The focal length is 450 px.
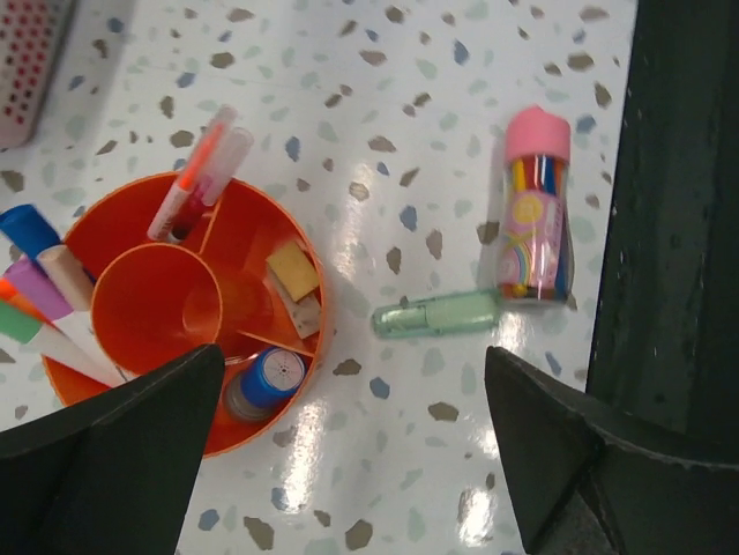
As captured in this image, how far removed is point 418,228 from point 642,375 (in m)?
0.179

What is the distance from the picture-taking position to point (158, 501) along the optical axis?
10.4cm

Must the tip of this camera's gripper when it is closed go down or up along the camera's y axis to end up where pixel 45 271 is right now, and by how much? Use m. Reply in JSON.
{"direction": "up", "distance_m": 0.029}

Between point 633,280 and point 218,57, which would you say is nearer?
point 633,280

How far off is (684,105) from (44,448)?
39.9 cm

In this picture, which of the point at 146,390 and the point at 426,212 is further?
the point at 426,212

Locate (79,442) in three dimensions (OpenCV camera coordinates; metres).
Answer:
(-0.051, 0.027, 0.076)

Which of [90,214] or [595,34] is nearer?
[90,214]

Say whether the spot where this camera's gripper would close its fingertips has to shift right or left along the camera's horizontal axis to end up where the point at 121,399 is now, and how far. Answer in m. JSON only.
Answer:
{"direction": "left", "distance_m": 0.046}

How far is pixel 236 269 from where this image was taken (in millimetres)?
266

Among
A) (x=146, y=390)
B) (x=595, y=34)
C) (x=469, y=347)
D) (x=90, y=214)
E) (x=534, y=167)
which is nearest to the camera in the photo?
(x=146, y=390)

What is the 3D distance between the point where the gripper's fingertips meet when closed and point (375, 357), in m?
0.166

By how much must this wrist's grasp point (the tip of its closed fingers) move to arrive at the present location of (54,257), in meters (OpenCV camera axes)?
(-0.133, -0.035, 0.047)

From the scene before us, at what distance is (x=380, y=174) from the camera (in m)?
0.331

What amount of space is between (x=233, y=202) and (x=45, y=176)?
0.212 m

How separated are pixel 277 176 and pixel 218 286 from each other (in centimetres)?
14.8

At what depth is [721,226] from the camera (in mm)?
303

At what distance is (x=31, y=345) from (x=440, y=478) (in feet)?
0.811

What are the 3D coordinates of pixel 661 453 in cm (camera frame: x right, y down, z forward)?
(4.1, 2.5, 6.5)

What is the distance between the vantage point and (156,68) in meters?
0.356

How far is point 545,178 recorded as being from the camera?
0.283 metres

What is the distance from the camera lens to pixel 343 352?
1.030 feet

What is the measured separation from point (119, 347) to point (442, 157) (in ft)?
0.788

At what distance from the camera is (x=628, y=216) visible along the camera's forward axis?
312mm

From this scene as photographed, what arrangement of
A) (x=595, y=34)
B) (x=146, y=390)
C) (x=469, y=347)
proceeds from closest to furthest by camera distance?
(x=146, y=390) < (x=469, y=347) < (x=595, y=34)

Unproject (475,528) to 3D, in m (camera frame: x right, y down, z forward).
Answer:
(0.064, 0.162, 0.292)

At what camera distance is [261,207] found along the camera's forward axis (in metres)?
0.252
